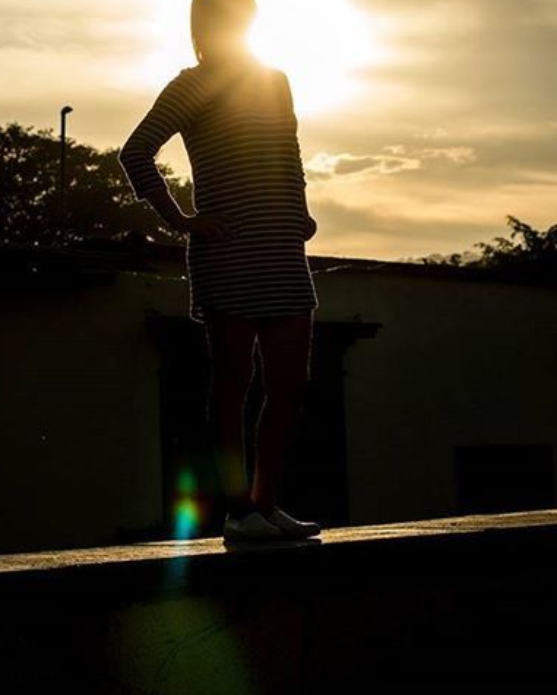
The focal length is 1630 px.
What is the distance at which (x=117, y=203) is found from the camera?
5408 centimetres

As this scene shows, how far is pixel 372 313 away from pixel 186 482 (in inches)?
127

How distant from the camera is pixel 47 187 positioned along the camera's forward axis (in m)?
55.5

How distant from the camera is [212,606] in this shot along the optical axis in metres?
3.95

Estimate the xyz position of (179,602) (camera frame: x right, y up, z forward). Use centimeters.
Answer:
(-23, -60, 383)

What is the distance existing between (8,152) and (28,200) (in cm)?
216

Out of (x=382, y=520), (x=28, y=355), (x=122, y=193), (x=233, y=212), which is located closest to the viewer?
(x=233, y=212)

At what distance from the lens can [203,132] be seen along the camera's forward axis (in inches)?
200

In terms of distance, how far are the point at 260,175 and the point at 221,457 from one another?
0.89 m

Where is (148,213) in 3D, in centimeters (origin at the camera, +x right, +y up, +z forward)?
(-430, 442, 5381)

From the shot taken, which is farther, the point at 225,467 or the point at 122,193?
the point at 122,193

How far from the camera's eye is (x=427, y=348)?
18.8 meters

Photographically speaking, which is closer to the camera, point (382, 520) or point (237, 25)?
point (237, 25)

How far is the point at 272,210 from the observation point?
5.01 meters

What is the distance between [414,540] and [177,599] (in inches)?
37.3

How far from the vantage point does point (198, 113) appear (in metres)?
5.07

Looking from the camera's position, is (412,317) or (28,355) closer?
(28,355)

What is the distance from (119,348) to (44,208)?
40323 millimetres

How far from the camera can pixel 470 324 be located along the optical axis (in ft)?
63.2

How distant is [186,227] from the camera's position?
502 centimetres

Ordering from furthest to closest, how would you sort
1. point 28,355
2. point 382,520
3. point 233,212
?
point 382,520 → point 28,355 → point 233,212

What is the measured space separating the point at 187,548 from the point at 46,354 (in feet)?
33.2

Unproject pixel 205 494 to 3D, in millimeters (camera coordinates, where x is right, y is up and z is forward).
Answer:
(-721, -1447, 16146)
